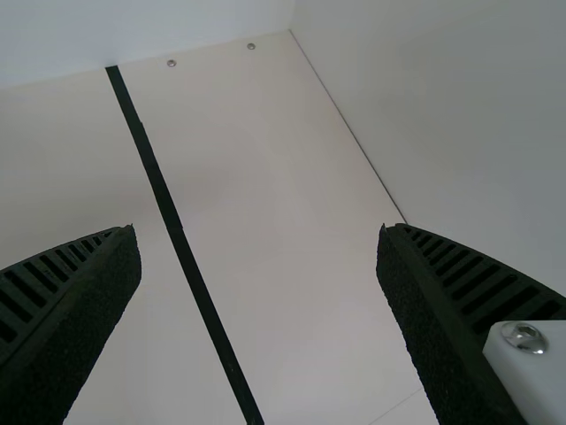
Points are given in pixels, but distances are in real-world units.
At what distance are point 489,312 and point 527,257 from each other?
14.37 inches

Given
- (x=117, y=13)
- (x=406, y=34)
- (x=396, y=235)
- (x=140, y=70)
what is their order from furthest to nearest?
(x=140, y=70)
(x=117, y=13)
(x=406, y=34)
(x=396, y=235)

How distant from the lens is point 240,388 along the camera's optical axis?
1.309 feet

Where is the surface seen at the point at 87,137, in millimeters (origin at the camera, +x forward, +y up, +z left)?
(483, 104, 274)

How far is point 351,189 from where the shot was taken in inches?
20.72

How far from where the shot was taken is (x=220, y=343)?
41.2 centimetres

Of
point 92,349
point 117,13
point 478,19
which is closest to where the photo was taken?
point 92,349

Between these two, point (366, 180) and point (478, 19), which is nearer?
point (478, 19)

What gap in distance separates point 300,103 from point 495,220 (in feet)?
1.112

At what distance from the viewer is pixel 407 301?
90mm

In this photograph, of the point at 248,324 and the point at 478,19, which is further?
the point at 248,324

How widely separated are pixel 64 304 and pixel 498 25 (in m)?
0.385

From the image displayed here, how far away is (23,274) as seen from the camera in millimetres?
81

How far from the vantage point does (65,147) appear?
18.59 inches

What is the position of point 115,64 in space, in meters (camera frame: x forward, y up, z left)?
(0.536, 0.230, 0.262)

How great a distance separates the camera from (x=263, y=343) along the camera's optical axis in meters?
0.421

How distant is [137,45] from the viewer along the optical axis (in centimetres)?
52.6

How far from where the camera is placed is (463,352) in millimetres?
64

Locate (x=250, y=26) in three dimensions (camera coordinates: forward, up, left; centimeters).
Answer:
(58.9, 31.7, 5.6)

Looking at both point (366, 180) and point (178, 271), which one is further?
point (366, 180)

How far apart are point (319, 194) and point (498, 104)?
0.819ft

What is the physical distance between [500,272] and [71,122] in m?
0.556

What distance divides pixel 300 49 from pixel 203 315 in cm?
47.8
